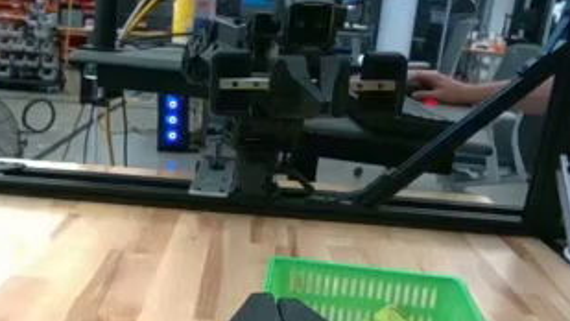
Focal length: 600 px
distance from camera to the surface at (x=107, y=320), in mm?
Around 458 mm
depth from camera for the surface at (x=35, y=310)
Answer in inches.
Around 17.9 in
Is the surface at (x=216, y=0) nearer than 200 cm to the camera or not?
Yes
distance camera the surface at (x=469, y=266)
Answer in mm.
Around 673 mm
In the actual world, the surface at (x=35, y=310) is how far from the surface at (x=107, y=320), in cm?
Around 6.0 cm
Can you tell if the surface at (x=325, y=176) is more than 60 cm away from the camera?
Yes
